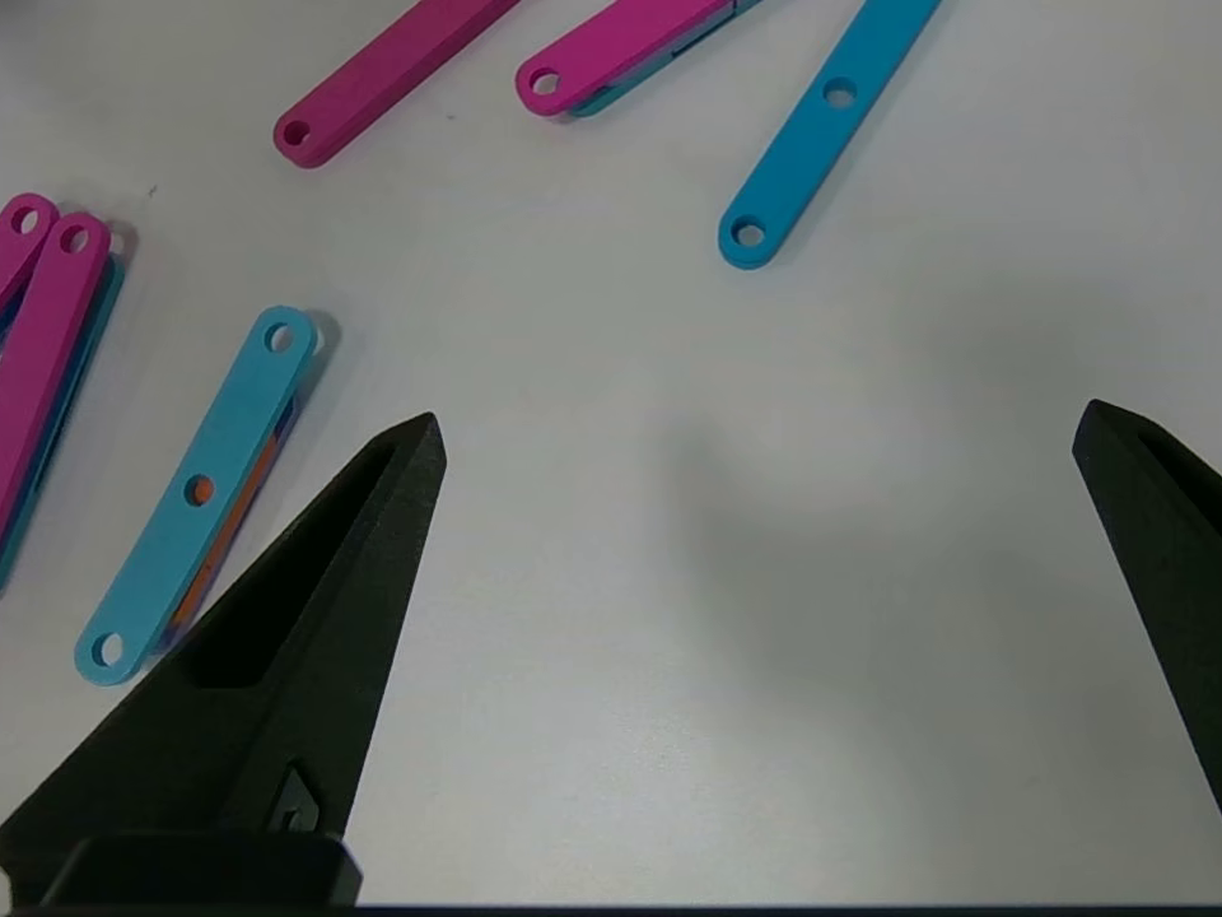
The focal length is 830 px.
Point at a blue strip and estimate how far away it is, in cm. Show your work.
Pixel: (817, 131)
Edges: (796, 107), (848, 141)
Apparent span = √((848 - 796)² + (141 - 107)²) = 62 px
Actual span ≈ 1.8 cm
Distance = focal length · actual span / apparent span = 830 · 1.8 / 62 = 24.1 cm
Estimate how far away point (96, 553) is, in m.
0.251
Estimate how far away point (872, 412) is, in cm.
23.0
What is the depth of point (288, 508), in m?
0.246
